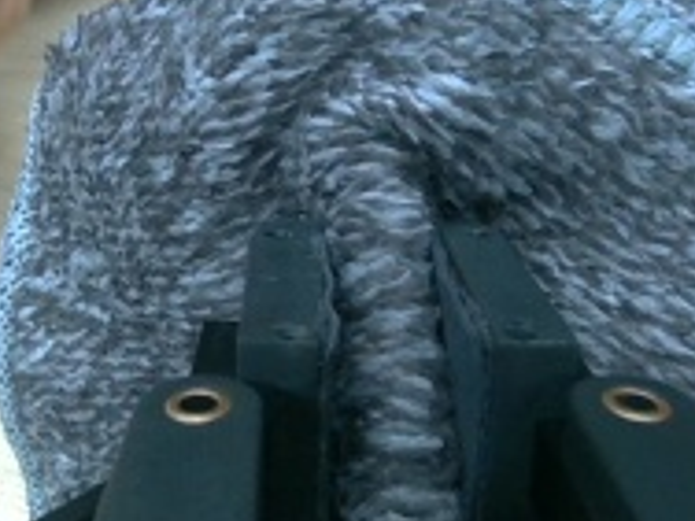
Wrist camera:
The distance from the camera to point (578, 60) is 9.8 centimeters.
The distance from the camera to point (223, 179) is 10.7 centimeters.
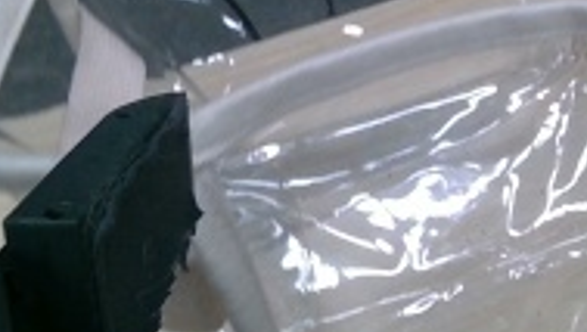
The distance from the camera to point (265, 181) is 33.2 centimeters.
The distance from the camera to point (321, 181) is 33.2 centimeters.
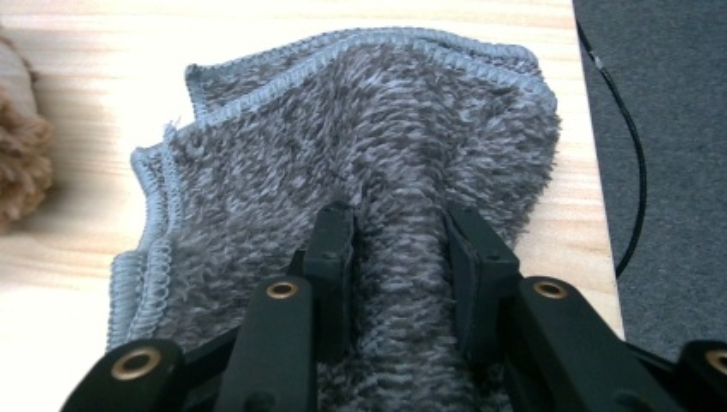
The distance from the camera to point (162, 79) is 15.1 centimeters.
The distance from the camera to point (467, 347) is 7.5 centimeters.
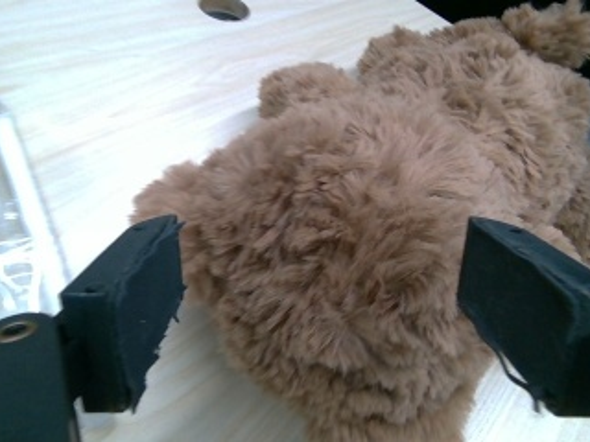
The distance from the camera to point (410, 118) is 13.5 centimeters.
The distance from the camera to point (340, 406) is 12.4 centimeters.
